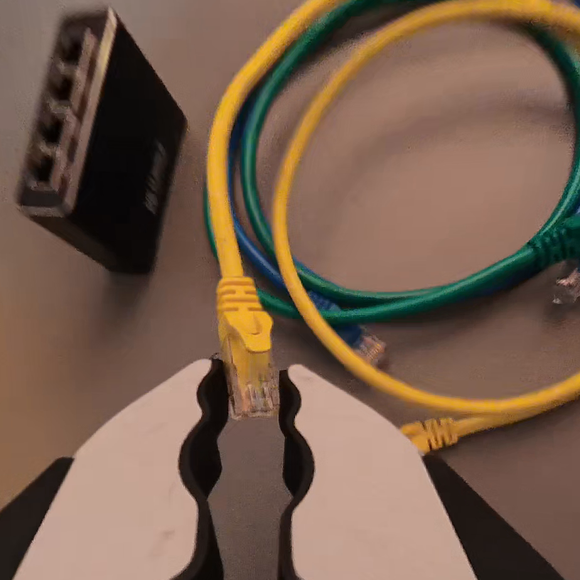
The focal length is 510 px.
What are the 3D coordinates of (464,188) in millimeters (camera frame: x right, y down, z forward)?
(70, -36, 227)

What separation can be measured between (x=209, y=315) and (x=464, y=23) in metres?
0.17

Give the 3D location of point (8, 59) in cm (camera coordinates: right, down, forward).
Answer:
(-17.1, -13.0, 33.1)

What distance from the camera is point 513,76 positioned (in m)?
0.24

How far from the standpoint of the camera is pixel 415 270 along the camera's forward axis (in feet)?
0.72

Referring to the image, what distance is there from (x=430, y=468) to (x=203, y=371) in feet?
0.19

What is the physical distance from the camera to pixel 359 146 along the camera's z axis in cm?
24.7

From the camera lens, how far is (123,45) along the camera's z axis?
0.23 m

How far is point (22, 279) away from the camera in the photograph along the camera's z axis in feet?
0.91

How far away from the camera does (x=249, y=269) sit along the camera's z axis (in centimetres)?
23.8

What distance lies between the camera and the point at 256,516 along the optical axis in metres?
0.20

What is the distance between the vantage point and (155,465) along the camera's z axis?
8.6cm

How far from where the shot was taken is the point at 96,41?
0.721 ft

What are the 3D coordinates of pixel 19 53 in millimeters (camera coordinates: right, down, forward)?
(-163, -133, 330)
